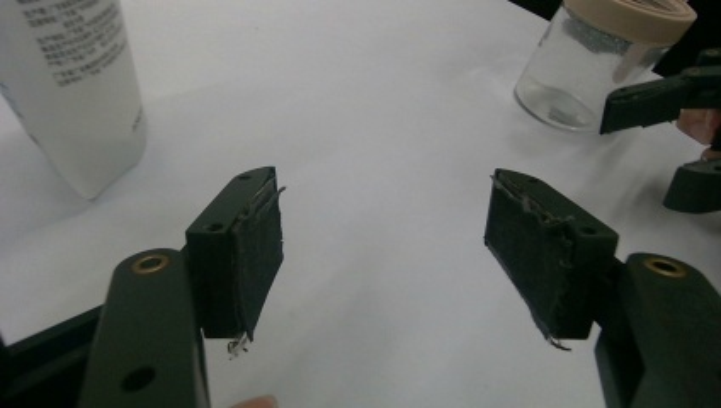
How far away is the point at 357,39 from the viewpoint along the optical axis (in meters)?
0.336

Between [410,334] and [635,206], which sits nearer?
[410,334]

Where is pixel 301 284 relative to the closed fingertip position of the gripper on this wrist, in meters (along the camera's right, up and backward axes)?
(-0.036, -0.034, -0.053)

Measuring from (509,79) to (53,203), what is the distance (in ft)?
1.136

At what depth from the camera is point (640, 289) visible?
0.208 feet

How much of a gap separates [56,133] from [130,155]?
0.038 meters

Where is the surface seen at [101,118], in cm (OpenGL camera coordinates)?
(-11.5, 3.8, -16.3)

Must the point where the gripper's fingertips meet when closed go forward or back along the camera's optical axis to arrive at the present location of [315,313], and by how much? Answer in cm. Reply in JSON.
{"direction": "forward", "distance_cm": 4.6}

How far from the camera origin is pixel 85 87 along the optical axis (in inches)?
5.93

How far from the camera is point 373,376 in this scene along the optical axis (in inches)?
5.69

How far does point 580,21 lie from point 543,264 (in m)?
0.242

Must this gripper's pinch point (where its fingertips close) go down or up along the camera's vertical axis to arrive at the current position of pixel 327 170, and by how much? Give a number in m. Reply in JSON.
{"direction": "up", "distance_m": 0.021}

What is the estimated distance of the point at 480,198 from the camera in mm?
224

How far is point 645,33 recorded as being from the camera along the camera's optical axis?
0.232 meters

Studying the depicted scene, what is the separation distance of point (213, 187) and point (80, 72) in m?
0.073

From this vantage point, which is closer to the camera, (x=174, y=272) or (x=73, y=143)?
(x=174, y=272)

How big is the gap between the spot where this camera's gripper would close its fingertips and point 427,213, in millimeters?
100

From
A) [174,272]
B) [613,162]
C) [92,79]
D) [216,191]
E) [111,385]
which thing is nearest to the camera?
[111,385]

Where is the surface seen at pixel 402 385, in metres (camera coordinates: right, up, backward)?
(0.016, -0.071, -0.144)

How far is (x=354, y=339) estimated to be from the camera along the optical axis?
153 mm

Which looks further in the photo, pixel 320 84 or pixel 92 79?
pixel 320 84

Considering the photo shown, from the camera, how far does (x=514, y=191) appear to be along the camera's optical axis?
0.096 meters

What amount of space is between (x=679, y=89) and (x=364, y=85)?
7.71 inches

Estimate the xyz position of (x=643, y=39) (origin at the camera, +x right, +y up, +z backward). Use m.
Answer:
(0.182, 0.105, -0.235)

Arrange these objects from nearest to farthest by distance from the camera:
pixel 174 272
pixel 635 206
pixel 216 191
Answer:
pixel 174 272 < pixel 216 191 < pixel 635 206

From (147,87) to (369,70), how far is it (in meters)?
0.163

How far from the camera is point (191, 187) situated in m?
0.189
